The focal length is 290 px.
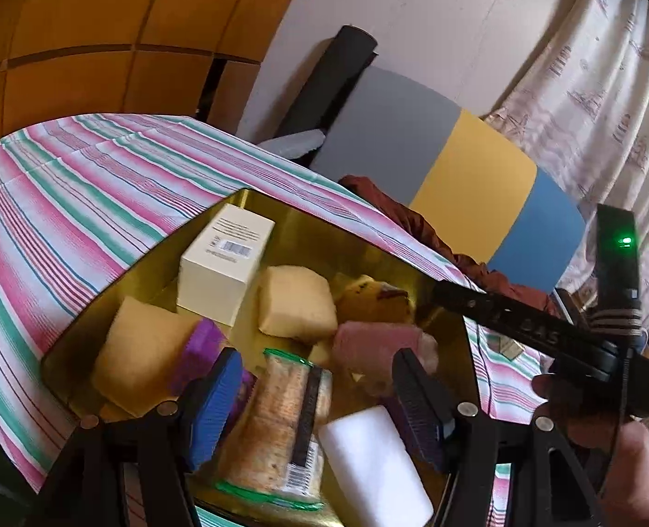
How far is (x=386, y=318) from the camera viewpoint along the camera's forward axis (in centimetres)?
24.0

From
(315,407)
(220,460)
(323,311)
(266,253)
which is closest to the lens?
(220,460)

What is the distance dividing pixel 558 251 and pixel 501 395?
0.974m

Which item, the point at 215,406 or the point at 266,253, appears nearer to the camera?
the point at 215,406

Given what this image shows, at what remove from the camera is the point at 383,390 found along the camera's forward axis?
0.650ft

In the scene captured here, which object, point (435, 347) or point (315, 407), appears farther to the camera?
point (435, 347)

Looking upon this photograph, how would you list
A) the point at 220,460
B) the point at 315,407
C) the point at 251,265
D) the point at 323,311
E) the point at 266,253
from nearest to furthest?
the point at 220,460 < the point at 315,407 < the point at 251,265 < the point at 323,311 < the point at 266,253

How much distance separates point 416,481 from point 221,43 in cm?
119.2

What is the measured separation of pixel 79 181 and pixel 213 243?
10.02 inches

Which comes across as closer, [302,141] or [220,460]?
[220,460]

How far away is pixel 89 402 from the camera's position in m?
0.115

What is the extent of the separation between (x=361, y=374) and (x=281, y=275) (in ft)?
0.343

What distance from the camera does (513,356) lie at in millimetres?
343

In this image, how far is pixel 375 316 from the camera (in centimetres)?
24.2

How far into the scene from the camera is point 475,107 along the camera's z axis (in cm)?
95.8

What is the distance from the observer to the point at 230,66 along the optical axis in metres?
0.873

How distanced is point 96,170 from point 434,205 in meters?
0.957

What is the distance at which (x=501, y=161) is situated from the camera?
840mm

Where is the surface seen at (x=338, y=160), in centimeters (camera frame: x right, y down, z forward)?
(5.2, -36.4, 96.3)

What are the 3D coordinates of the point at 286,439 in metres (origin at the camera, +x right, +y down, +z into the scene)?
(-0.021, 0.099, 0.138)

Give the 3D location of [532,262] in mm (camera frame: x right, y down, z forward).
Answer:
(831, -14, 917)

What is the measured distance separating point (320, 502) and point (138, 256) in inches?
9.73

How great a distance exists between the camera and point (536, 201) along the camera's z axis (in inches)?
33.43
